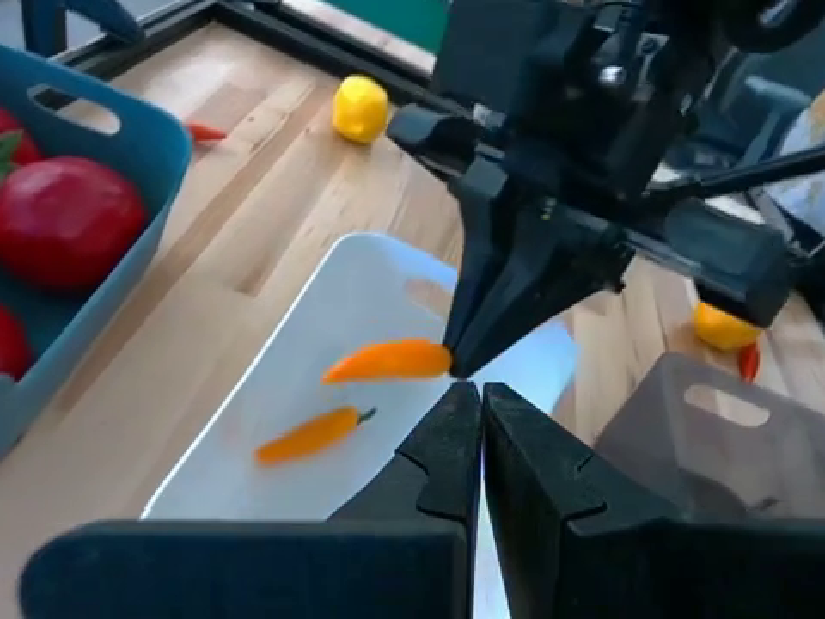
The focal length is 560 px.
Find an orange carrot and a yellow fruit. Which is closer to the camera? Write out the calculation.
Orange carrot: at (332, 427), depth ≈ 29.0 cm
Yellow fruit: at (358, 97), depth ≈ 48.2 cm
Depths: 29.0 < 48.2
Closer to the camera: orange carrot
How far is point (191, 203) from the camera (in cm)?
37.4
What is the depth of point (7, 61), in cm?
28.4
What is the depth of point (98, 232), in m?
0.261
